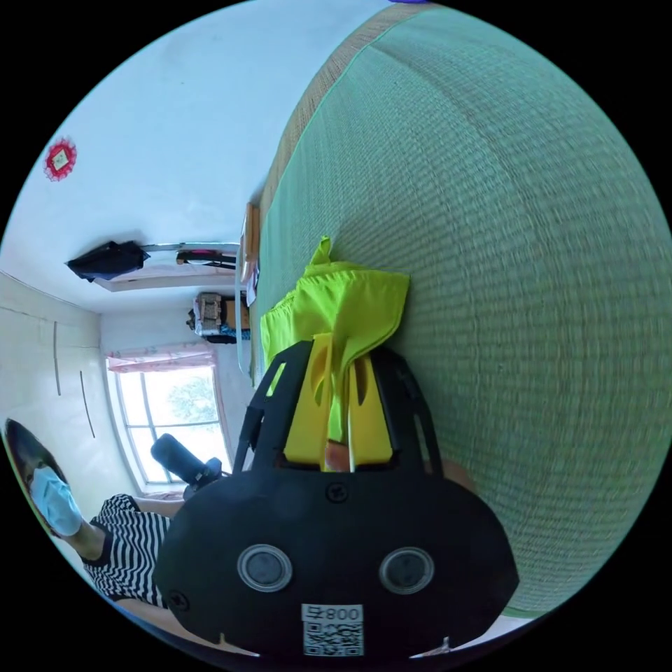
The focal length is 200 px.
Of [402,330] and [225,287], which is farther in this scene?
[225,287]

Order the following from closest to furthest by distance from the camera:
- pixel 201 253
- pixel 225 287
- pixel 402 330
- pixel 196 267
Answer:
pixel 402 330, pixel 201 253, pixel 196 267, pixel 225 287

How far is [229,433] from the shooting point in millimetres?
4242

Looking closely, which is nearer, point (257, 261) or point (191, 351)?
point (257, 261)

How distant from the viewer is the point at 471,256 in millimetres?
140

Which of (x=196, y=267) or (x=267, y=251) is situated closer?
(x=267, y=251)

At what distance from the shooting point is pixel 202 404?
159.21 inches

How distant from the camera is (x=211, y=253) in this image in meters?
1.76

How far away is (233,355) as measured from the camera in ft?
13.63

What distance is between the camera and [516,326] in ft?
0.37

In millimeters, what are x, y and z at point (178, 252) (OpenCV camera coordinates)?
(-1775, -992, 1581)

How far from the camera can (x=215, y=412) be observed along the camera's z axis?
421.4 centimetres

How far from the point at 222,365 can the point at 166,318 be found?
5.611 ft

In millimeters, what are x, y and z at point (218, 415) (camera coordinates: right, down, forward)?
(-3044, 1793, 4166)

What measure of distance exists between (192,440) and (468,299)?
6056 mm

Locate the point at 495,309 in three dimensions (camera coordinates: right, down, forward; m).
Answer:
(0.126, -0.028, 0.128)

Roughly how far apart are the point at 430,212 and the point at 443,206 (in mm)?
17

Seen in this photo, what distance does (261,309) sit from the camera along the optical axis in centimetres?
112.4

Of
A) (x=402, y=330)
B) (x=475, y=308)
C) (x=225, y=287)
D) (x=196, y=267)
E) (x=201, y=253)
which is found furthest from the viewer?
(x=225, y=287)

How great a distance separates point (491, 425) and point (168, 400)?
5741 millimetres

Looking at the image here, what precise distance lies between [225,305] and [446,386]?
13.146 ft

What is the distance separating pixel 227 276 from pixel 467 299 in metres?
3.62

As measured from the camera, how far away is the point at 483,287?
0.14 m
